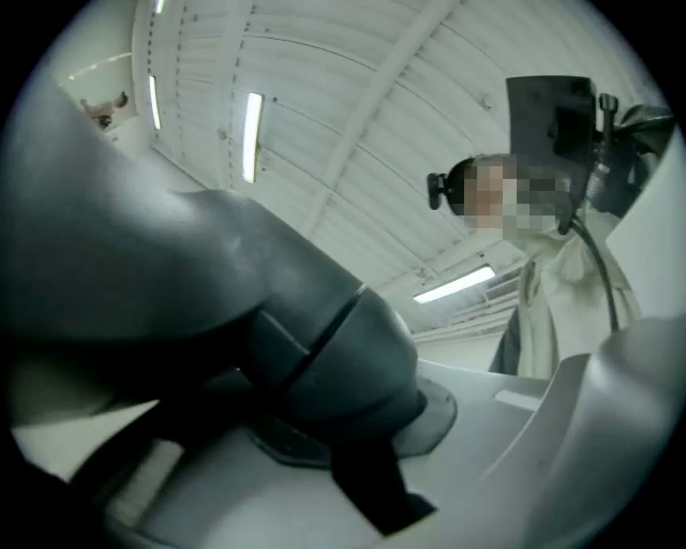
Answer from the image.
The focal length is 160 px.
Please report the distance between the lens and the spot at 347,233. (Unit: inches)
approximately 94.4 inches
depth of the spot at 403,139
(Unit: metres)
approximately 1.210 metres
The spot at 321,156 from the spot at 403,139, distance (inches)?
approximately 37.0 inches
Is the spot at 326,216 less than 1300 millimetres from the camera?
no
